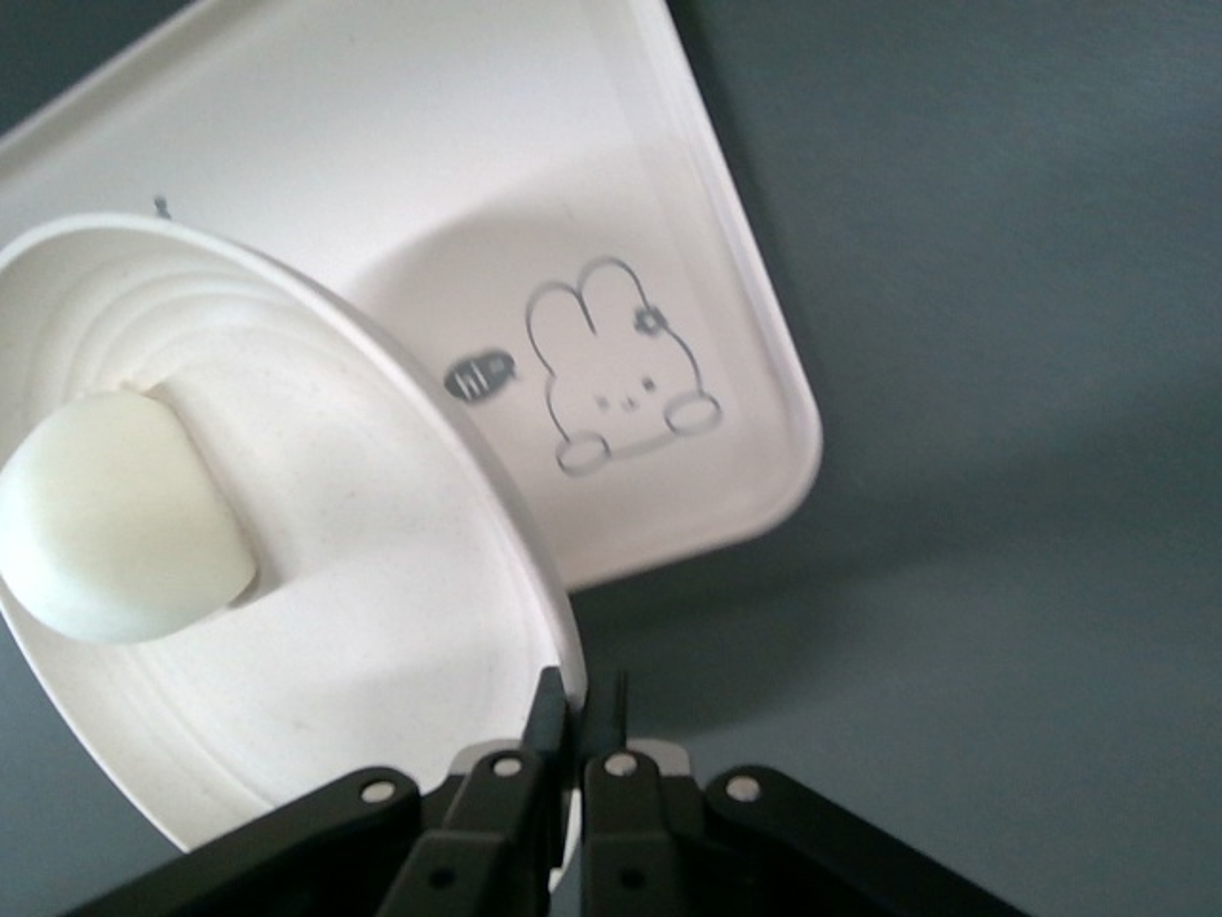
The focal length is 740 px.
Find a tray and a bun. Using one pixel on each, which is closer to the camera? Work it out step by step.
Tray: pixel (631, 251), depth ≈ 23.4 cm
Bun: pixel (115, 516), depth ≈ 17.2 cm
Depths: 17.2 < 23.4
Closer to the camera: bun
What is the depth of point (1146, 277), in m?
0.207
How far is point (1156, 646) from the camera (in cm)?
23.4
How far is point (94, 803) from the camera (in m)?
0.366
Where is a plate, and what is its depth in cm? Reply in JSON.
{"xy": [365, 652], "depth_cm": 19.1}
